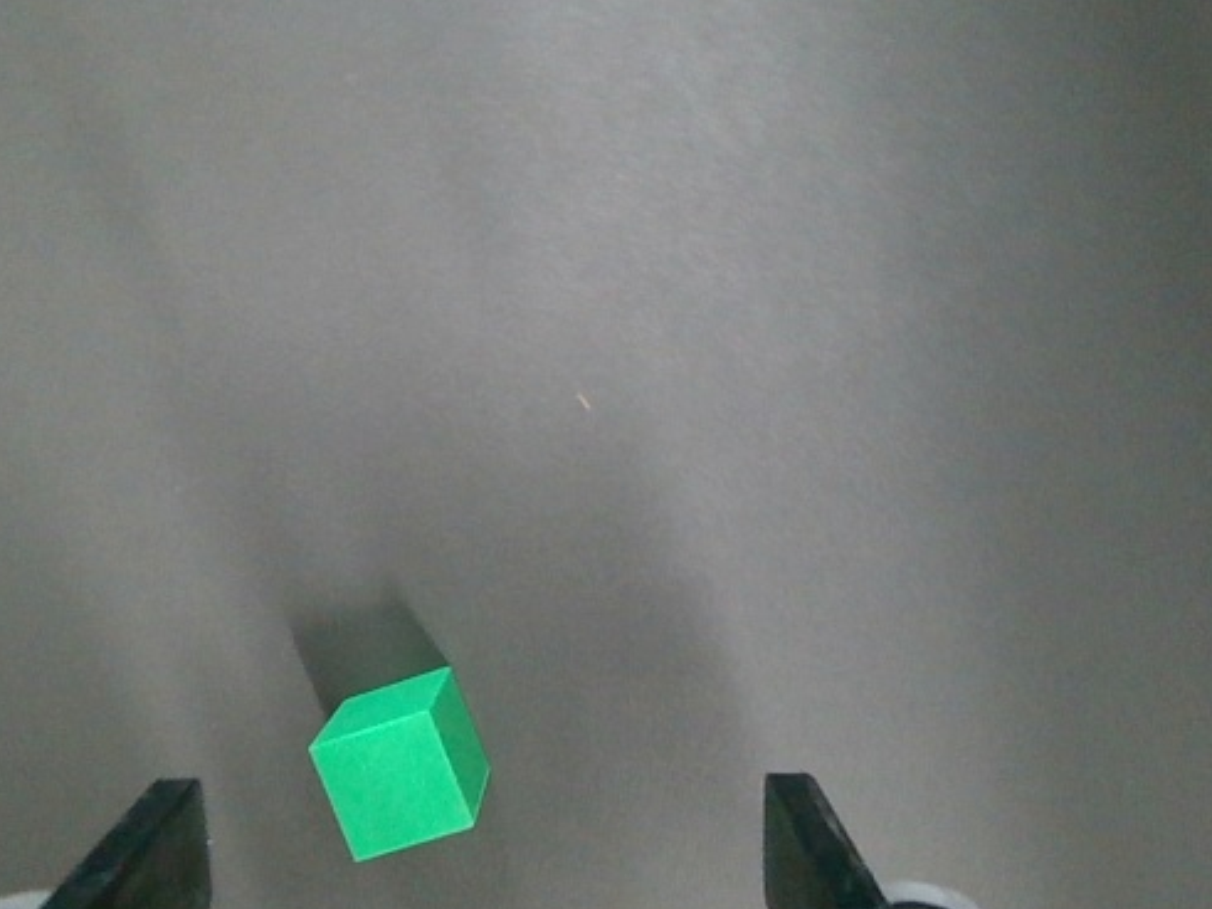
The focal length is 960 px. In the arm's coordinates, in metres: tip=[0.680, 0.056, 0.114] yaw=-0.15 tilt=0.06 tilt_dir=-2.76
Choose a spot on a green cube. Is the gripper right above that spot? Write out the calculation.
Green cube: at (401, 757)
Where the gripper would land: (535, 643)
Offset right in the picture ≈ -0.034 m
Offset up in the picture ≈ -0.021 m
Picture right, in the arm's axes = (cos(yaw), sin(yaw)) = (cos(-0.15), sin(-0.15)) = (0.989, -0.149)
Picture up, in the arm's axes = (-sin(yaw), cos(yaw)) = (0.149, 0.989)
Move = offset right * picture right + offset up * picture up = -0.034 * (0.989, -0.149) + (-0.021) * (0.149, 0.989) = (-0.037, -0.016) m
Target = tip + move = (0.680, 0.056) + (-0.037, -0.016) = (0.643, 0.040) m
Distance to move = sqrt((-0.037)^2 + (-0.016)^2) = 0.040 m
Lined up (within 0.02 m)? 0.040 >= 0.02, so no
